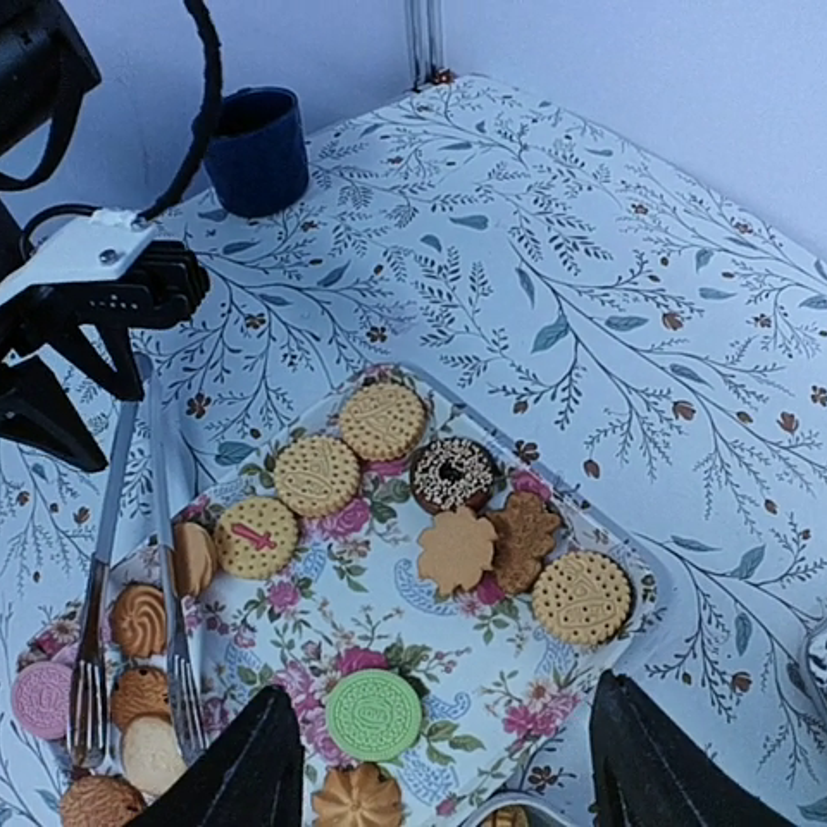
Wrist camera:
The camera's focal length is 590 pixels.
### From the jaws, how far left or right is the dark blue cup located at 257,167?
left: 14.2 centimeters

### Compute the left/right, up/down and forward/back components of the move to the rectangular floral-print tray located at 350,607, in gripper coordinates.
left: 4.4 centimeters, down: 12.0 centimeters, forward: 14.9 centimeters

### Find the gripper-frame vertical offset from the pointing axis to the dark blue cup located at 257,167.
up: 8.1 centimeters

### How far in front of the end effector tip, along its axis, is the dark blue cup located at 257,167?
40.1 centimeters

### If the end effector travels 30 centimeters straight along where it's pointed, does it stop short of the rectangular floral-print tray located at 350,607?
no

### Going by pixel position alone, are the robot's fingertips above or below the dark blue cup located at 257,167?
below

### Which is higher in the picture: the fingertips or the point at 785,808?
the fingertips

